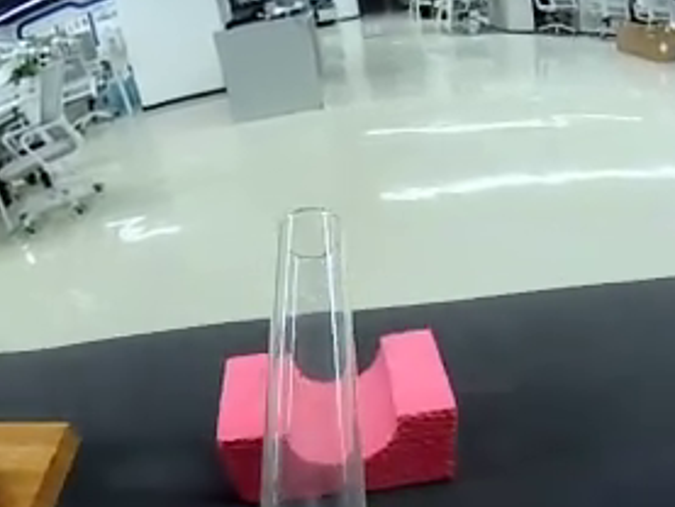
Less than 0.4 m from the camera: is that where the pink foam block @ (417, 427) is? Yes
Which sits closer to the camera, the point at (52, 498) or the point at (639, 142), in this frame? point at (52, 498)
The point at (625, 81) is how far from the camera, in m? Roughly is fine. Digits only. 3.8
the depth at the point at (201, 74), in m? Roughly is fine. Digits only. 4.7
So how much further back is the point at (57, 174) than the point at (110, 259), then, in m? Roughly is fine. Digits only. 0.9
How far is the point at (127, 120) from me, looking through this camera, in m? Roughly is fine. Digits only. 4.7
